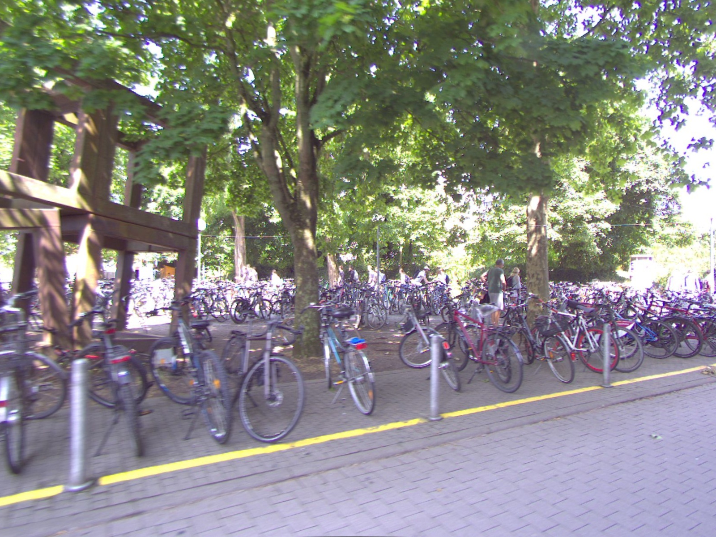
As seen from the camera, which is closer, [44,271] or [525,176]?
[525,176]

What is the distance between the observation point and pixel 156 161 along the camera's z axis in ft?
15.6

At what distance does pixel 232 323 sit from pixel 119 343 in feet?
16.7

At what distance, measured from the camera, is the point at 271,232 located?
31.9 meters

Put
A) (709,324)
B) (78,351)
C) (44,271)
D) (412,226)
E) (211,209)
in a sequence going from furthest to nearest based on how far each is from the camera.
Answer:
1. (211,209)
2. (412,226)
3. (709,324)
4. (44,271)
5. (78,351)

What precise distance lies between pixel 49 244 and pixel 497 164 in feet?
21.0

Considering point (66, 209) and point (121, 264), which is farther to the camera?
point (121, 264)

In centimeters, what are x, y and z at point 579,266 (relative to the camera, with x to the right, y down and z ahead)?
(1541, -16, 3073)

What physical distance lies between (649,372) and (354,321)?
318 inches

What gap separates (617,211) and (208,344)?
2497cm

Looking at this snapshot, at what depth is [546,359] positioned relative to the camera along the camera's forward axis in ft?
24.1

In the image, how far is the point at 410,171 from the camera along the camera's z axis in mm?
8185

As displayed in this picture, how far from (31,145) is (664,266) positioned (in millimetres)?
31571

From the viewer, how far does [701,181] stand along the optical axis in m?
8.15

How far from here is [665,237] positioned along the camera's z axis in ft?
117

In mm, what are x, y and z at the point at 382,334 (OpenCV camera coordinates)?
(584, 1520, 10598)

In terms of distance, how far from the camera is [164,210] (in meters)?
42.8

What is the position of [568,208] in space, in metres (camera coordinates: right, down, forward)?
(10.47, -2.85, 21.96)

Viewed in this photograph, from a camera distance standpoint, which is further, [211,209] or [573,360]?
[211,209]

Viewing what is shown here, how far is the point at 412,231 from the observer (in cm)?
2544

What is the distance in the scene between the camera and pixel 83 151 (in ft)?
23.0

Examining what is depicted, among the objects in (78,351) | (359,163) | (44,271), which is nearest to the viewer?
(359,163)

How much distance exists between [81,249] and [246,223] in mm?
25972
